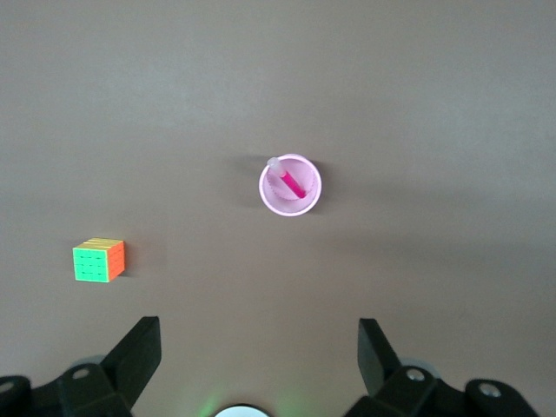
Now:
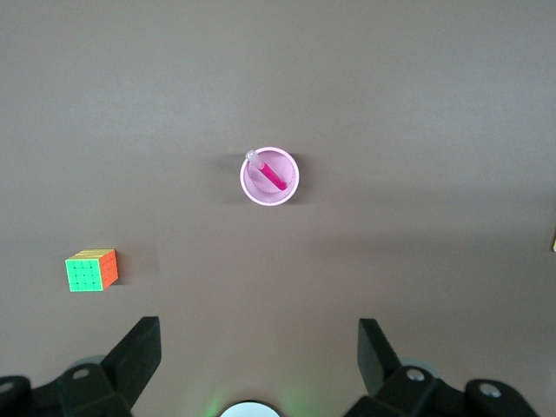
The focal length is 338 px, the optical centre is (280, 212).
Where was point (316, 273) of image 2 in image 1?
[327, 286]
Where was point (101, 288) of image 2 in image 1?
[106, 280]
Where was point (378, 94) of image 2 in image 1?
[413, 106]
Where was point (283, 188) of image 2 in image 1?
[303, 196]
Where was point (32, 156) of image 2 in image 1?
[48, 138]
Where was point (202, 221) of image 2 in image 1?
[215, 222]
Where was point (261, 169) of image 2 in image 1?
[282, 177]
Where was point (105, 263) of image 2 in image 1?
[113, 255]
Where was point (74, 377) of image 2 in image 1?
on the gripper
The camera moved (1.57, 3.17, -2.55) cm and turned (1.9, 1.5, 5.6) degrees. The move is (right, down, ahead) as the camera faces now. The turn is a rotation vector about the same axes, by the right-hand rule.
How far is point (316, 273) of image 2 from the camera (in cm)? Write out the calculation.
Same point in image 1: (327, 286)
Lens distortion: small
Without the rotation = (327, 286) rotated by (-1.9, -1.5, -5.6) degrees = (326, 293)
Parallax in y = 293 - 273 = 20 px
Pixels from centre = 293 - 212 = 81 px
Depth = (focal length × move down - pixels from centre × move ahead) / parallax = (338 × 3.17 - 81 × (-2.55)) / 20 = (1071.46 - (-206.55)) / 20 = 1278.01 / 20 = 63.9 cm
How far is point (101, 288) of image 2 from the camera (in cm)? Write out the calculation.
Same point in image 1: (106, 280)
Lens distortion: small
Without the rotation = (106, 280) rotated by (-1.9, -1.5, -5.6) degrees = (101, 310)
Parallax in y = 310 - 288 = 22 px
Pixels from centre = 310 - 212 = 98 px
Depth = (focal length × move down - pixels from centre × move ahead) / parallax = (338 × 3.17 - 98 × (-2.55)) / 22 = (1071.46 - (-249.9)) / 22 = 1321.36 / 22 = 60.1 cm
